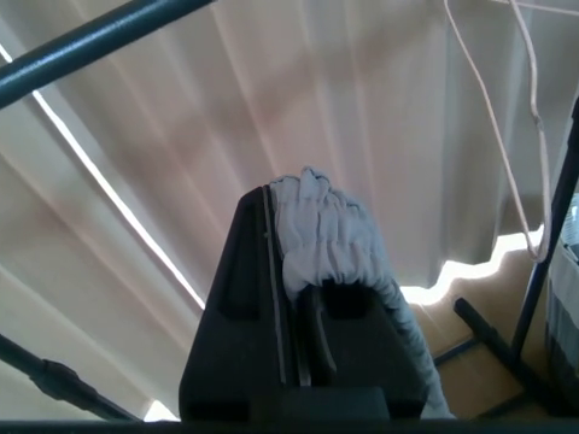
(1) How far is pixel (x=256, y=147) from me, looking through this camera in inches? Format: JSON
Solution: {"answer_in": 27.9}
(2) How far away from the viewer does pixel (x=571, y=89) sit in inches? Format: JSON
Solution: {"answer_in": 36.4}
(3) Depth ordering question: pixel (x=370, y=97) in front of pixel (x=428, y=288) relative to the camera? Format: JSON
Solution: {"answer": true}
